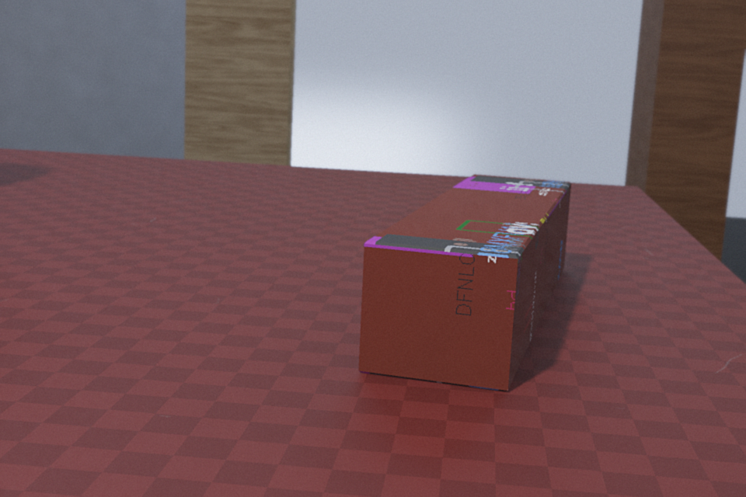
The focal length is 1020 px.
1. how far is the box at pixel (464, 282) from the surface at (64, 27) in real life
The Euclidean distance from the surface at (64, 27) to the box at pixel (464, 282) measures 3890 millimeters.
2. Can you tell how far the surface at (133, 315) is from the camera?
Seen from the camera, the surface at (133, 315) lies at a depth of 362 millimeters.
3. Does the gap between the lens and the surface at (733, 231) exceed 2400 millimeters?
Yes.
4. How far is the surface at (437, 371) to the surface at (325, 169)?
In the real scene, the surface at (437, 371) and the surface at (325, 169) are separated by 511 millimeters, point to point.
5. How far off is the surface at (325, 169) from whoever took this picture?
The camera is separated from the surface at (325, 169) by 801 millimeters.
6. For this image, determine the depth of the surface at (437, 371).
The surface at (437, 371) has a depth from the camera of 303 millimeters.
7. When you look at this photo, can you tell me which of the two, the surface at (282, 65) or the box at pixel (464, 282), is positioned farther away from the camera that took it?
Measured from the camera, the farther of the surface at (282, 65) and the box at pixel (464, 282) is the surface at (282, 65).
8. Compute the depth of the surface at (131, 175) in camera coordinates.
The range from the camera to the surface at (131, 175) is 715 millimeters.
